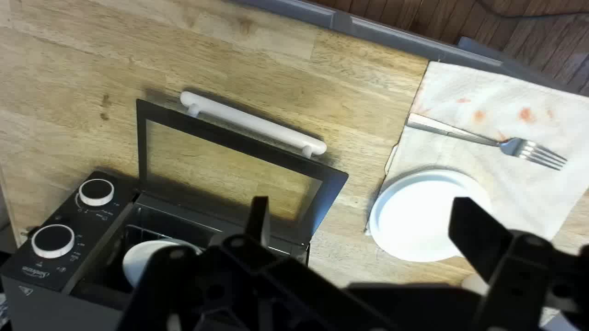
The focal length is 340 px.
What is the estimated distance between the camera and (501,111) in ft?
1.396

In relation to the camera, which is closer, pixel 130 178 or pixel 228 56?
pixel 228 56

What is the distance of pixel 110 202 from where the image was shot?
49.5cm

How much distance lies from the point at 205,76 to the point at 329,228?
0.307 m

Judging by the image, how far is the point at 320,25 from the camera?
40.5 cm

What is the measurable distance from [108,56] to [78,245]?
253 millimetres

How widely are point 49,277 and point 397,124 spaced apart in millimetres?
470

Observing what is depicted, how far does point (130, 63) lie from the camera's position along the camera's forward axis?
0.455m

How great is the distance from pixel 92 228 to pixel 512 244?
1.621ft

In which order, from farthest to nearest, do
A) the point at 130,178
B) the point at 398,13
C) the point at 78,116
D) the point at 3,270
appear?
the point at 398,13 → the point at 130,178 → the point at 78,116 → the point at 3,270

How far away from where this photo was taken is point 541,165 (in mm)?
457

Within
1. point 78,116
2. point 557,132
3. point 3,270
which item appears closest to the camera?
point 3,270

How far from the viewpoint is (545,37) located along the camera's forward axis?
1121 mm

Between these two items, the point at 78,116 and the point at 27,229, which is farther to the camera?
the point at 27,229

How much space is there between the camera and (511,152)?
1.471 ft

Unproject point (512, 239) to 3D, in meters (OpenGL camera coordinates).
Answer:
(0.076, -0.025, -0.119)

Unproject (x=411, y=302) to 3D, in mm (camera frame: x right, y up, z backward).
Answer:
(30, -36, -90)

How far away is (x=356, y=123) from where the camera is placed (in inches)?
18.18

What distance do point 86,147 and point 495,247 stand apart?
23.00 inches

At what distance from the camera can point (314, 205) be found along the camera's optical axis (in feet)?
1.584

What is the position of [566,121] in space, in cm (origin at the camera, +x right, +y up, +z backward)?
(33.8, 5.8, -42.4)

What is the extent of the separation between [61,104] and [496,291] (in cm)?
59.1

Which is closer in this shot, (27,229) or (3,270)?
(3,270)
